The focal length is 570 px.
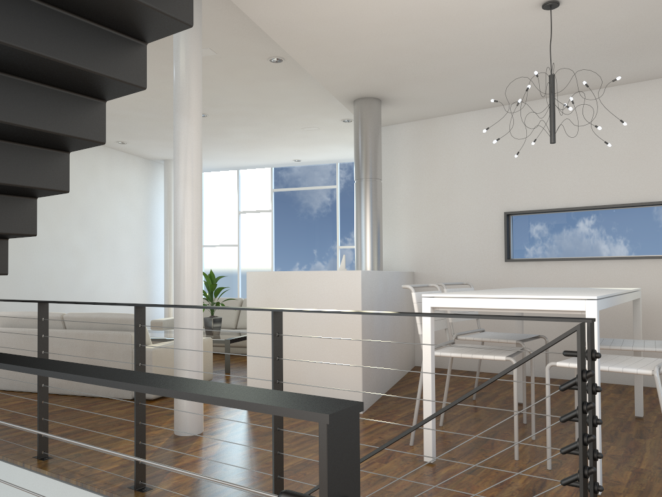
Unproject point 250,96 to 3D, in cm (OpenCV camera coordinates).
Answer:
(-71, -148, 508)

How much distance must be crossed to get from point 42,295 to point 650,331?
18.5 ft

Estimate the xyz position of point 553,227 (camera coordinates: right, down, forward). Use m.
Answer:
(1.77, -0.29, 4.57)

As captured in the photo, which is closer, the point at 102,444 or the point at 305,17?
the point at 102,444

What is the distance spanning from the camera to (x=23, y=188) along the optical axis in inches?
87.6

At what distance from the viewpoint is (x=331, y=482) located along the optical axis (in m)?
0.43

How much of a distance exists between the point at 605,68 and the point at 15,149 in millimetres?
3615

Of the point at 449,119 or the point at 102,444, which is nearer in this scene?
the point at 102,444

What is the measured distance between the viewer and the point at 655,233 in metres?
4.17

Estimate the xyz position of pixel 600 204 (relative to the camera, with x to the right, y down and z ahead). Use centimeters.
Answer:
(202, -44, 429)

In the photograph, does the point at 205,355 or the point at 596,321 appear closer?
the point at 596,321

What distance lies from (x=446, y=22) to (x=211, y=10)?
139cm

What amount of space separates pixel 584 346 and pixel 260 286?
2.56 meters

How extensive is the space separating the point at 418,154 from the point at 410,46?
5.67ft

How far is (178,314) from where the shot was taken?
2951 mm

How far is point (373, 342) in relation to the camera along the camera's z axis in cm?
365

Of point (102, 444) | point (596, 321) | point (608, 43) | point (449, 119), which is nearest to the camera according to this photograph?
point (596, 321)

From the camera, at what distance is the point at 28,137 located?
2097mm

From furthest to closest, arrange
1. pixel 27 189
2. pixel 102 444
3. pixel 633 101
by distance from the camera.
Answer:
pixel 633 101 > pixel 102 444 > pixel 27 189

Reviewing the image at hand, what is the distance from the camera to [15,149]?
2.17 meters

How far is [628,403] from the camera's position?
358 cm

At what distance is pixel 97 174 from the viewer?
6.83 metres

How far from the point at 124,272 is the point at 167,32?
5.74m
